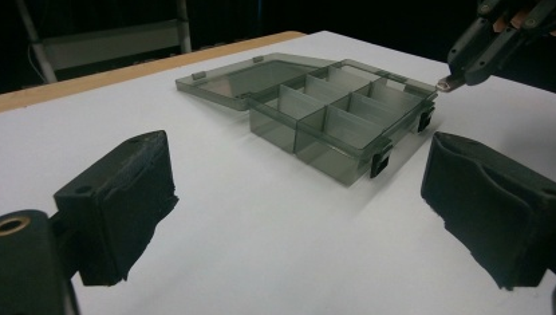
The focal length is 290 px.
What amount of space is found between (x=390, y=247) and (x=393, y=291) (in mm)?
35

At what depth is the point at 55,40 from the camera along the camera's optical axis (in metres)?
1.334

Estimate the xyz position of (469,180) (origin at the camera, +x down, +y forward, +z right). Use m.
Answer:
(0.006, 0.078, 0.052)

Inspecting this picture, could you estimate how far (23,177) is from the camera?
0.239m

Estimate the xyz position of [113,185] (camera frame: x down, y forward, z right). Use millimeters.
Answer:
(6, 66, -37)

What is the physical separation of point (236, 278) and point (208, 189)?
86 mm

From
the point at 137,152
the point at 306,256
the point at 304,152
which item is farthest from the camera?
the point at 304,152

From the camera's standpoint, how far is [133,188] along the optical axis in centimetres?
7.2

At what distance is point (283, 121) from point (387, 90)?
0.150m

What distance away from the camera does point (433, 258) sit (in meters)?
0.203

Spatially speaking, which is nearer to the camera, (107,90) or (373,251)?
(373,251)

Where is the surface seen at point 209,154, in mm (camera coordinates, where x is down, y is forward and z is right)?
(-3, 283, -66)

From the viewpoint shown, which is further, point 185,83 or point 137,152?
point 185,83

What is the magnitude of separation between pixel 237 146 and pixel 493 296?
234 mm

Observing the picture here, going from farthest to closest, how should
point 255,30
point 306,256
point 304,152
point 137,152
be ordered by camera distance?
point 255,30 → point 304,152 → point 306,256 → point 137,152

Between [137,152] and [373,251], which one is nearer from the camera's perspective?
[137,152]

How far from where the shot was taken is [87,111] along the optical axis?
1.083ft

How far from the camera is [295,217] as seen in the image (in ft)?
0.740

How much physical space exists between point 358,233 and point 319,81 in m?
0.197

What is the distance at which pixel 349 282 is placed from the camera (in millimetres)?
184

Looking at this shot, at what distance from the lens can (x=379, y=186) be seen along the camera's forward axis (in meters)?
0.262

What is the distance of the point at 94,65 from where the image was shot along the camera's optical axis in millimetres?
1526

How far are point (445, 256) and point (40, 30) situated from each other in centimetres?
182.9
